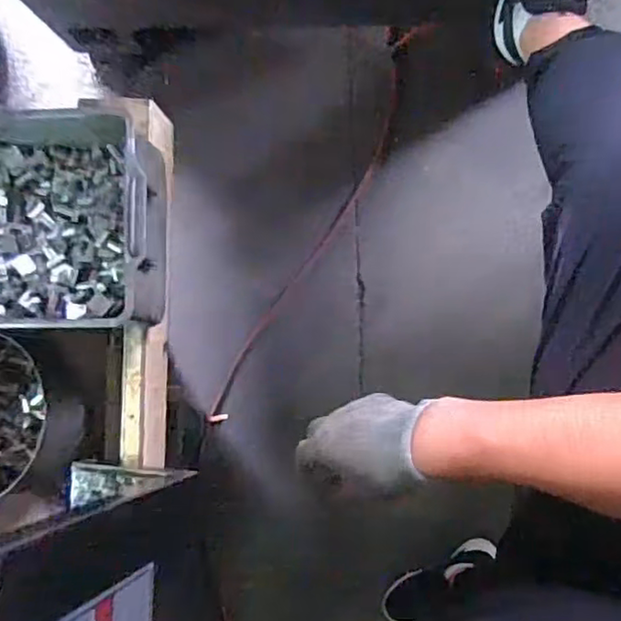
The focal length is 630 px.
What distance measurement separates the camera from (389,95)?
147.5cm

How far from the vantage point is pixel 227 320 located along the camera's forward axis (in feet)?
5.262

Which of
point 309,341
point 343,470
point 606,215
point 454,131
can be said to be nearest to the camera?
point 606,215

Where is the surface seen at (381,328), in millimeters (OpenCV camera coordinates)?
(185, 48, 1540)

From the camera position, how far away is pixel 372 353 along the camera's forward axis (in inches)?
60.77

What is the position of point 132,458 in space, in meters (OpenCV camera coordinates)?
(-0.198, 0.173, 0.747)

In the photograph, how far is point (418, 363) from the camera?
1.507m

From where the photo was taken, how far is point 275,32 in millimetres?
1472

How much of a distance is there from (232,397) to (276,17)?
0.869 meters

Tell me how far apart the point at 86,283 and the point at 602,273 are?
55.1 centimetres

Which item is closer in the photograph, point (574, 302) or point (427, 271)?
point (574, 302)

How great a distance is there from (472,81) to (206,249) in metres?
0.728

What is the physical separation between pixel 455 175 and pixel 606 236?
3.499ft

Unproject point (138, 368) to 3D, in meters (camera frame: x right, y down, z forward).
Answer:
(-0.191, 0.071, 0.758)

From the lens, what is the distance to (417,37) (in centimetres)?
141.8

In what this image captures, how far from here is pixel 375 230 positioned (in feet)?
5.027

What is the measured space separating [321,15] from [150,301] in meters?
0.992

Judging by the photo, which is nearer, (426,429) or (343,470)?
(426,429)

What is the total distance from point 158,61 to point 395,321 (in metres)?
0.776

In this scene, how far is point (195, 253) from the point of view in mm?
1594

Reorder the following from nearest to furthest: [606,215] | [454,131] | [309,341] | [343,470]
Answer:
1. [606,215]
2. [343,470]
3. [454,131]
4. [309,341]

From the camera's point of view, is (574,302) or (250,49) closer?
(574,302)

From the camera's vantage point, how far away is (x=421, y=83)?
4.731 feet
